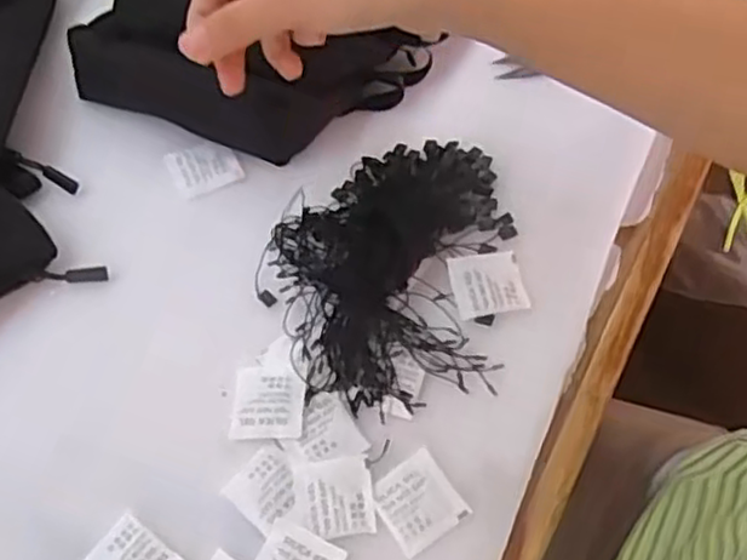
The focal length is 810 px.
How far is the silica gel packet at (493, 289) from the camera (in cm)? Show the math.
Opposite edges: (451, 290), (521, 276)
Actual size ≈ 4.1 cm
Size in the image = sqrt((521 - 451)^2 + (290 - 276)^2) = 71 px
Distance = focal length * actual size / size in the image = 810 * 4.1 / 71 = 46.8 cm
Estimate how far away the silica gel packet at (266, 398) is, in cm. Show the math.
Opposite edges: (231, 403), (304, 403)
Actual size ≈ 3.9 cm
Size in the image = 304 - 231 = 73 px
Distance = focal length * actual size / size in the image = 810 * 3.9 / 73 = 43.3 cm
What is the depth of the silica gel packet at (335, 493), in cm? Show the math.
Opposite edges: (335, 458), (334, 539)
Actual size ≈ 4.1 cm
Size in the image = sqrt((335 - 334)^2 + (539 - 458)^2) = 81 px
Distance = focal length * actual size / size in the image = 810 * 4.1 / 81 = 41.0 cm
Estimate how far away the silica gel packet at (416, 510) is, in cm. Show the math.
Opposite edges: (390, 469), (440, 537)
Actual size ≈ 4.2 cm
Size in the image = sqrt((440 - 390)^2 + (537 - 469)^2) = 84 px
Distance = focal length * actual size / size in the image = 810 * 4.2 / 84 = 40.5 cm
